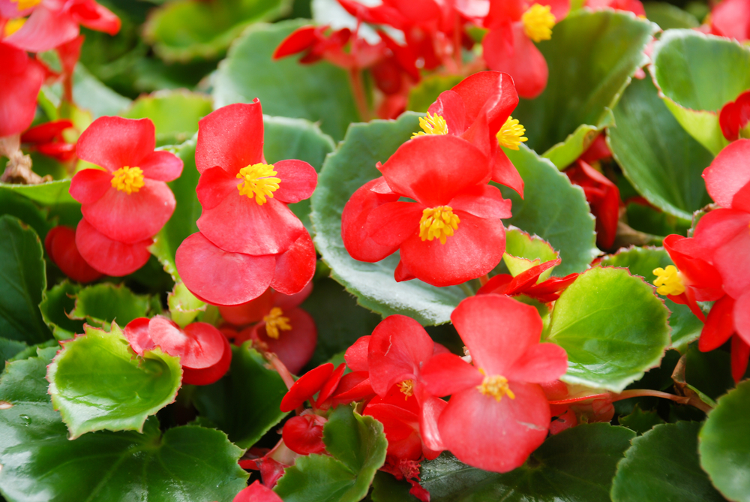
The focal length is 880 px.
Operator: Depth ordering question: the green leaf located at 328,226 in front of the red petal located at 495,426 relative to the camera? Yes or no?
Robot: no
Operator: Pick the farther one: the point at 743,222 or the point at 189,402.
Robot: the point at 189,402
Operator: Figure out whether the point at 19,55 or the point at 739,418 is nearer the camera.
Robot: the point at 739,418
Operator: Let me check the distance from the red petal located at 495,426 to the green leaf located at 328,226. Report lengths in cm.
Robot: 8.4 centimeters
Operator: How far apart are the point at 189,402 and the point at 743,222 in real space, point to point (cm)?
Robot: 15.4 centimeters
